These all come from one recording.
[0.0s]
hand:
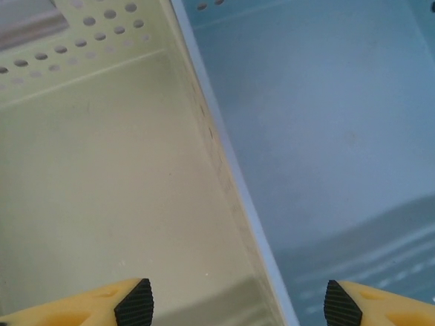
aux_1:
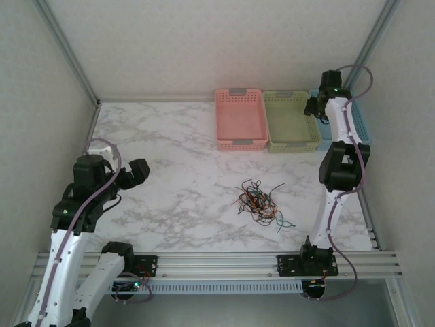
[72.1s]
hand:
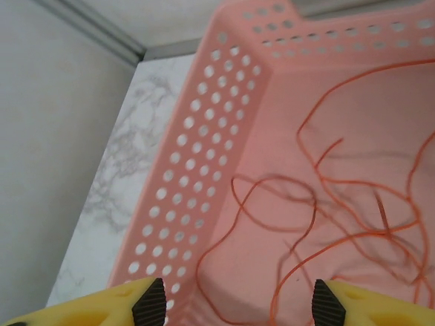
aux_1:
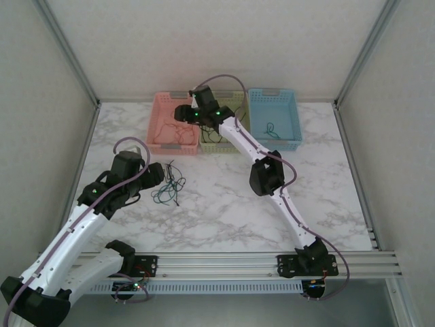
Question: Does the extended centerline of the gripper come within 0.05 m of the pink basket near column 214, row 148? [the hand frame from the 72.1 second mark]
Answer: Yes.

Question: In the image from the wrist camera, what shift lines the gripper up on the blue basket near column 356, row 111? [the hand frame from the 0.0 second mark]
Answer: I'd say 0.098 m to the right and 0.018 m up.

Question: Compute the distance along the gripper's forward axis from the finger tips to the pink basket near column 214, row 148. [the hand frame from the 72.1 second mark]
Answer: 0.170 m or so.

